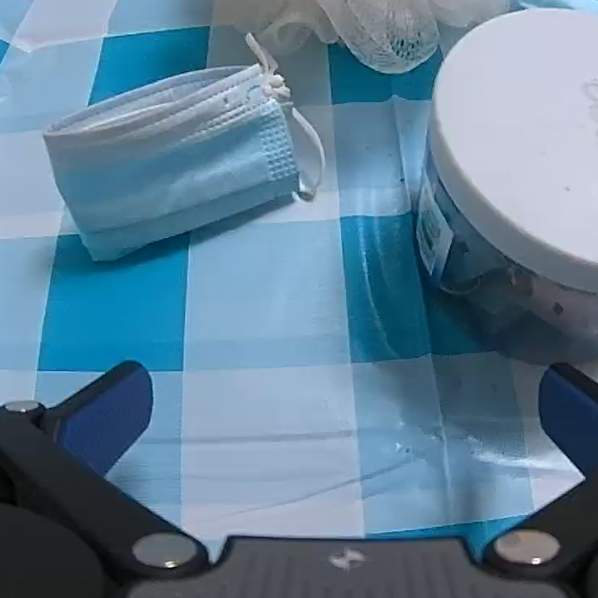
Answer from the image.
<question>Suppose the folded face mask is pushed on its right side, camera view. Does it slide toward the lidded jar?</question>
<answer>No.</answer>
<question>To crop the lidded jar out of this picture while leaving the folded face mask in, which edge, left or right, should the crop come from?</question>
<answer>Right.</answer>
